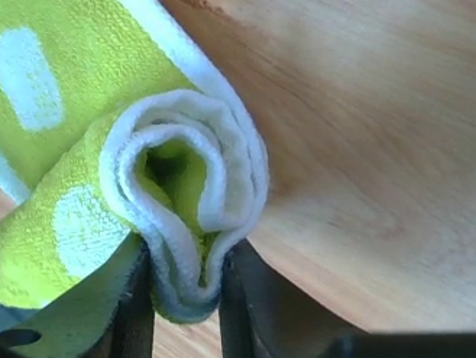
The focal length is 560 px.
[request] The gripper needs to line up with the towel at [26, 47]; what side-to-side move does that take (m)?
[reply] It's 0.046 meters left.
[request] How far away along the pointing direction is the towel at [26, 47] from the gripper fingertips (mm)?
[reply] Around 45 millimeters to go.
